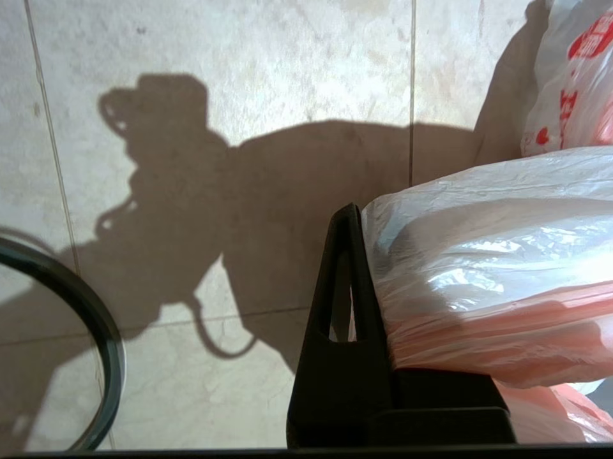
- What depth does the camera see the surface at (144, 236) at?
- 36.6 cm
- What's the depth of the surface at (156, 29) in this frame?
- 32.8 cm
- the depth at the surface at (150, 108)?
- 34.3 cm
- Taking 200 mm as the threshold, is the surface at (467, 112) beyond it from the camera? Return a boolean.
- true
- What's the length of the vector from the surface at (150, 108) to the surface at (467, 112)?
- 28.3 cm
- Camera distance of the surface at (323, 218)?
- 38.9 cm
